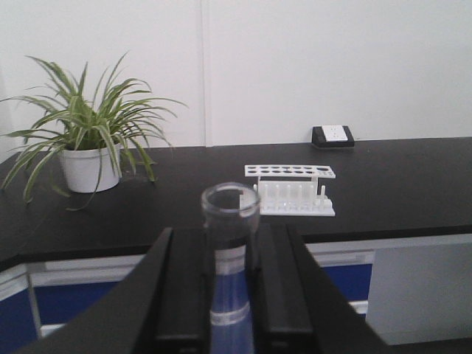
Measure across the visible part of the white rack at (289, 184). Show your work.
Actual size ≈ 12.6 cm
Endpoints: (289, 214), (290, 165)
Apparent size = sqrt((290 - 289)^2 + (214 - 165)^2) = 49 px
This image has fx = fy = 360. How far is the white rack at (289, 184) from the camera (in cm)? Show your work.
Distance from the camera = focal length * actual size / apparent size = 360 * 12.6 / 49 = 92.6 cm
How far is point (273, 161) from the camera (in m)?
1.282
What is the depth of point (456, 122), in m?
1.580
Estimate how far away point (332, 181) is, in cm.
109.9
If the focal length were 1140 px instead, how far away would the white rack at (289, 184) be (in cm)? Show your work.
Distance from the camera = focal length * actual size / apparent size = 1140 * 12.6 / 49 = 293.1 cm
